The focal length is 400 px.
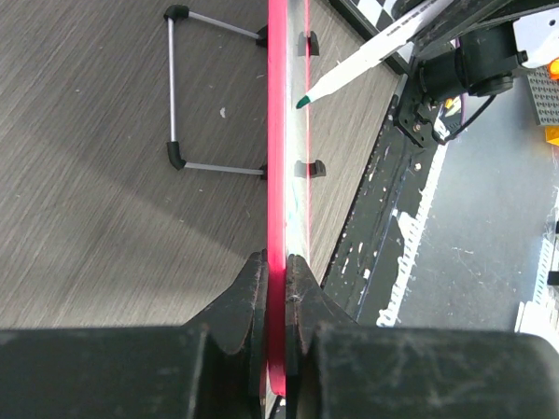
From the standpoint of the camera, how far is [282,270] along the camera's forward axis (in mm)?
123

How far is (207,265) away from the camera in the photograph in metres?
0.378

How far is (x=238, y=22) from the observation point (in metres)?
0.422

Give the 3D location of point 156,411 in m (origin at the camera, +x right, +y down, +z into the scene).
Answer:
(-0.009, 0.015, 0.030)

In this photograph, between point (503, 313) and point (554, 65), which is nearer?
point (503, 313)

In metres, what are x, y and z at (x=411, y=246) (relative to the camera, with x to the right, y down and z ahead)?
(0.179, 0.051, 0.545)

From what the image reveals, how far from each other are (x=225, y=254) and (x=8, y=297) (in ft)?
0.577

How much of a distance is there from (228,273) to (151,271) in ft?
0.242

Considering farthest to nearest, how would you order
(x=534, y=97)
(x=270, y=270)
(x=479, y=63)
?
(x=534, y=97), (x=479, y=63), (x=270, y=270)

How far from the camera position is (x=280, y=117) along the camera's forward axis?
128mm

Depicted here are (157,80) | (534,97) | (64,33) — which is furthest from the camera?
(534,97)

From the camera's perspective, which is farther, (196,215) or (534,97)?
(534,97)

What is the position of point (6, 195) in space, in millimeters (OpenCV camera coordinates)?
(-200, -10, 294)

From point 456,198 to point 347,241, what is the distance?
242mm

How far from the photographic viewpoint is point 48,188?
1.015ft

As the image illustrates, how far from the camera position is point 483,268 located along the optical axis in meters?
0.645

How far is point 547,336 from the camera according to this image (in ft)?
2.438

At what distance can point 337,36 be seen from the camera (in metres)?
0.504

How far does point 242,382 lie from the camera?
0.158 feet

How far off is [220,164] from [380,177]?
22.9 cm

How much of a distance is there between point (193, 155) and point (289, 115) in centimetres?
26.1

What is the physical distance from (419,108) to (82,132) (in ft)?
1.442
